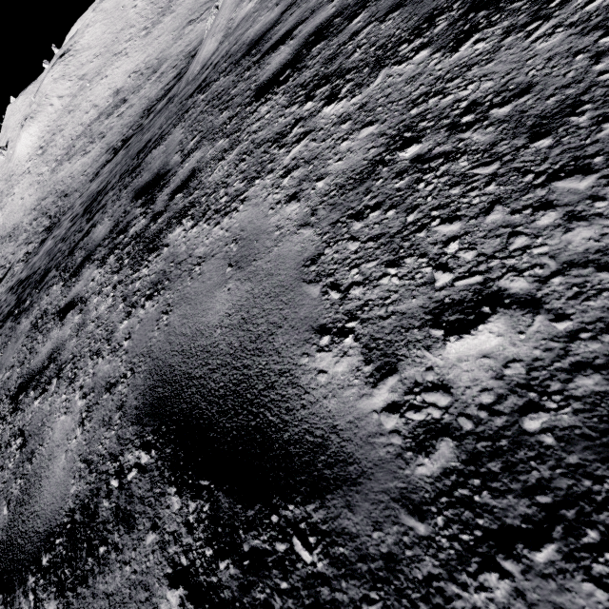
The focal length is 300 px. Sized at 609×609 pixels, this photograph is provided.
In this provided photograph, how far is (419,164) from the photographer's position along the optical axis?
116cm

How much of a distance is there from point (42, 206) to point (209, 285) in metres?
46.5

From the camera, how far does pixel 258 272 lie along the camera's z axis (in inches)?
59.0

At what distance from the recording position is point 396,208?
1.12 meters

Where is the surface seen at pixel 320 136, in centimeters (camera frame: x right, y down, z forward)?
(9, -97, 176)

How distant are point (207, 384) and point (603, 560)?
3.99 feet

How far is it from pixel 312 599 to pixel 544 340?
30.4 inches

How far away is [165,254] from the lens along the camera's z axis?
2.51m

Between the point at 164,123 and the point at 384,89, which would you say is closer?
the point at 384,89

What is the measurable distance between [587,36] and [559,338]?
1.03 m

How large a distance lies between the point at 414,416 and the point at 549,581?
33 centimetres

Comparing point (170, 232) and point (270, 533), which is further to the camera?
point (170, 232)

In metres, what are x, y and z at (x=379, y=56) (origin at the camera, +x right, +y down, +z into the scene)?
(0.43, -1.43, 1.76)

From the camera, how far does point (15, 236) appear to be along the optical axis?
36188 mm

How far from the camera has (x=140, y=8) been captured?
158 ft

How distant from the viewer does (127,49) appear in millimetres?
44500

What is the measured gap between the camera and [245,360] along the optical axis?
1.23 m

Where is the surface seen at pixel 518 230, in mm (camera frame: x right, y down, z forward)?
(565, -195, 805)

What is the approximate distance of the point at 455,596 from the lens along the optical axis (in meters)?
0.55

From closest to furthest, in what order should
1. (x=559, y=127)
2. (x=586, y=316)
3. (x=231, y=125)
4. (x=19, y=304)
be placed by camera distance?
(x=586, y=316) → (x=559, y=127) → (x=231, y=125) → (x=19, y=304)

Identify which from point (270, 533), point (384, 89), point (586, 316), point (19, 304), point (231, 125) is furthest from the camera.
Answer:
point (19, 304)

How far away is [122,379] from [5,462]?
5.44 feet

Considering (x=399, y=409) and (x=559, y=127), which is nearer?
(x=399, y=409)
